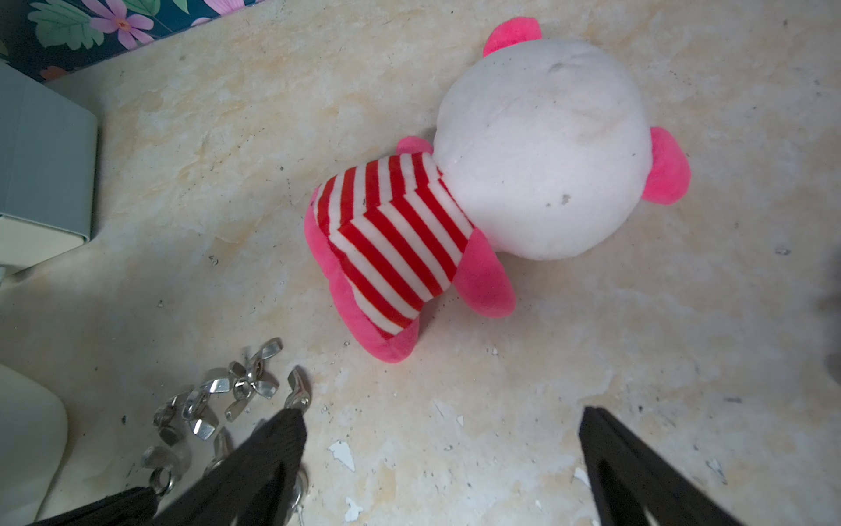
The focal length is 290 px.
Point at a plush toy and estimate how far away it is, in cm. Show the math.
Location: (541, 167)
Edge pixels: (330, 287), (633, 83)
Size in pixels = sqrt((633 - 330)^2 + (287 - 83)^2) = 365 px
True size: about 16.7 cm
Distance = focal length * true size / size in pixels = 290 * 16.7 / 365 = 13.3 cm
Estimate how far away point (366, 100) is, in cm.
25.1
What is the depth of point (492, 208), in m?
0.14
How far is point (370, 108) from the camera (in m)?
0.25
